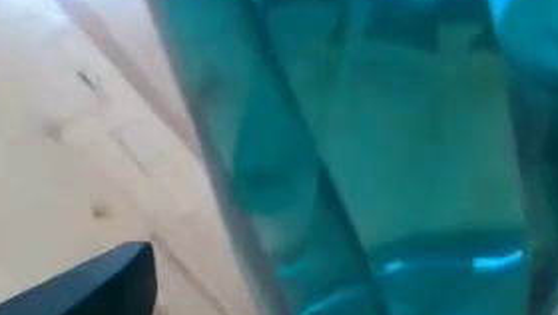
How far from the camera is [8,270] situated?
187 mm

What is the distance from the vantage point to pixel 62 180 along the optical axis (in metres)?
0.214

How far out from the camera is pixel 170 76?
25.4 centimetres

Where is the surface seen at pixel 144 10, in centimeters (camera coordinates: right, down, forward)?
(-5.9, -6.5, 29.4)

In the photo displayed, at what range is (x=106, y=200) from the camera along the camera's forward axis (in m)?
0.205

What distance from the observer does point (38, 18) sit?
0.296 metres

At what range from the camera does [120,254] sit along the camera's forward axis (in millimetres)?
102

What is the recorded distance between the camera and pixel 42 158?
0.223m

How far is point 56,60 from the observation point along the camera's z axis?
26.9cm

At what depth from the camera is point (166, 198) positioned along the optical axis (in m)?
0.203
